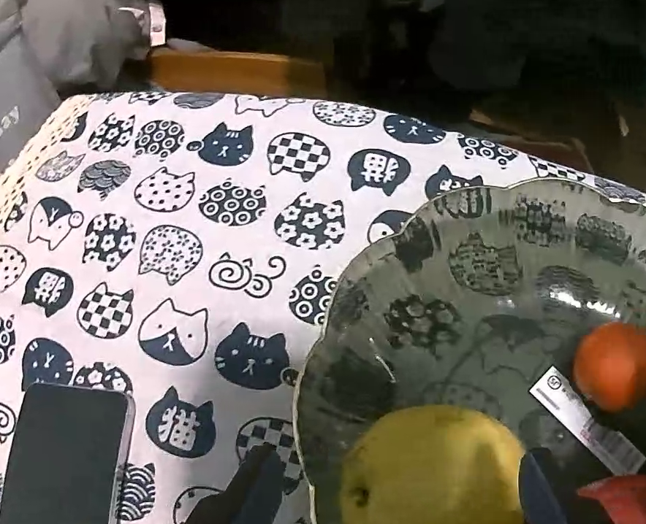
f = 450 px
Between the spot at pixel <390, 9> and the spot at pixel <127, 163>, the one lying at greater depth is the spot at pixel <390, 9>.
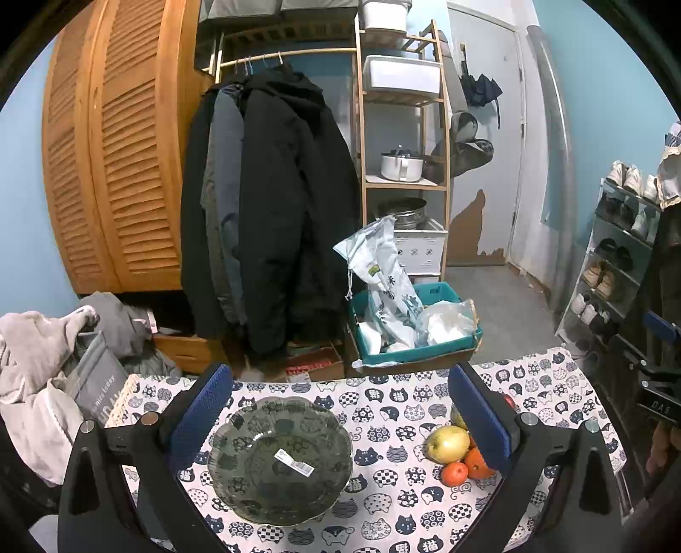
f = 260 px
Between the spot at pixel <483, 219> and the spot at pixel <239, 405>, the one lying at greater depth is the spot at pixel <483, 219>.
